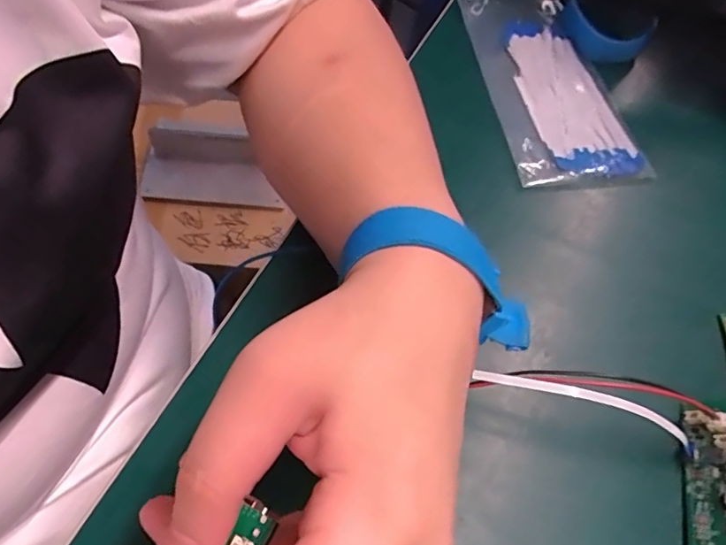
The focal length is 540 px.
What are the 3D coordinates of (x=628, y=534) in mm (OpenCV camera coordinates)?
(108, 107, 222)

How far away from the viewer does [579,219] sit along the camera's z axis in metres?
0.305

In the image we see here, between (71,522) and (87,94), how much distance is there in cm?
21.8

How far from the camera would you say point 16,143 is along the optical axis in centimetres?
16.4

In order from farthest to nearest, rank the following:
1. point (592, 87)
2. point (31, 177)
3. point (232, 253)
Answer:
point (232, 253) → point (592, 87) → point (31, 177)

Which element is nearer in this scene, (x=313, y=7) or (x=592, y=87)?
(x=313, y=7)

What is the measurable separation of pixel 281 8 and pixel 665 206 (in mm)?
228

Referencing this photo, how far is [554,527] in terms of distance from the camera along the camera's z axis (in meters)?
0.222

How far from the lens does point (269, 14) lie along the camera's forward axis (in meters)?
0.239

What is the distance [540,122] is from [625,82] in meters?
0.090

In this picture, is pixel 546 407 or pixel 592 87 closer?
pixel 546 407

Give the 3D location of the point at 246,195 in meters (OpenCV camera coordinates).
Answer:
(-0.166, -0.107, 0.761)

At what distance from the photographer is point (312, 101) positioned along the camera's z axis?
0.756ft

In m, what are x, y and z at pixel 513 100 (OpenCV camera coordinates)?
(0.093, -0.106, 0.350)

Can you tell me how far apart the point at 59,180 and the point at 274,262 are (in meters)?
0.110

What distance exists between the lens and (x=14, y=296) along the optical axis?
0.541ft

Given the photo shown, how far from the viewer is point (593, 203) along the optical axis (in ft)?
1.015

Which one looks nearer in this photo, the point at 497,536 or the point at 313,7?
the point at 497,536

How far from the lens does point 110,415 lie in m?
0.286

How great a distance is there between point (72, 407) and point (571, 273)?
0.259 metres

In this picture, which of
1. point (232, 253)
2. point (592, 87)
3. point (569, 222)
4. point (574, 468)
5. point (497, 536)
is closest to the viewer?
point (497, 536)

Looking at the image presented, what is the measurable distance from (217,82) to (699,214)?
0.265m

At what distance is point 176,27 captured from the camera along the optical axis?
0.231 m
